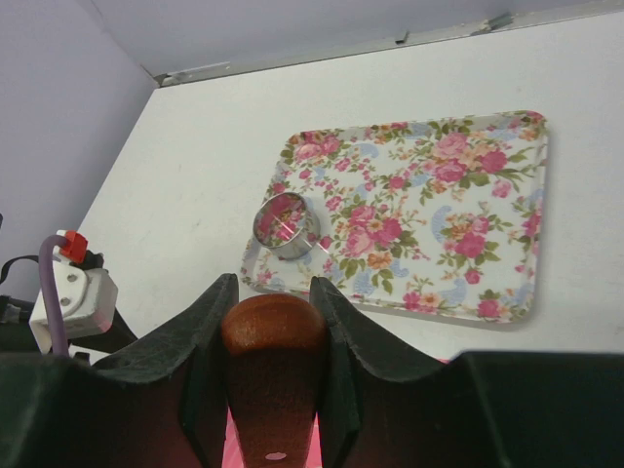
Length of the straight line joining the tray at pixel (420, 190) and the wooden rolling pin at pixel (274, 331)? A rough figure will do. 15 in
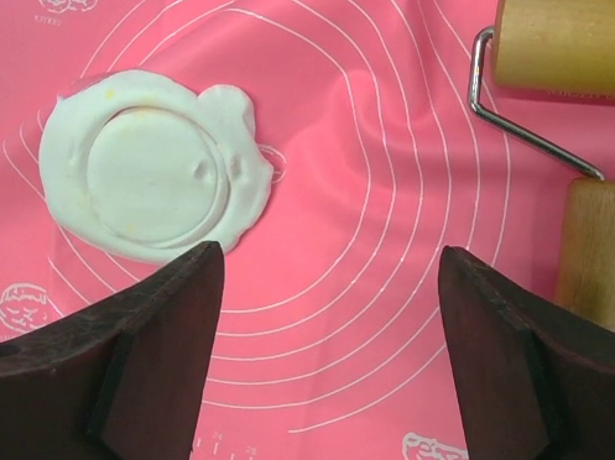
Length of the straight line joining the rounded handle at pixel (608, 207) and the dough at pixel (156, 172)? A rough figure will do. 7 in
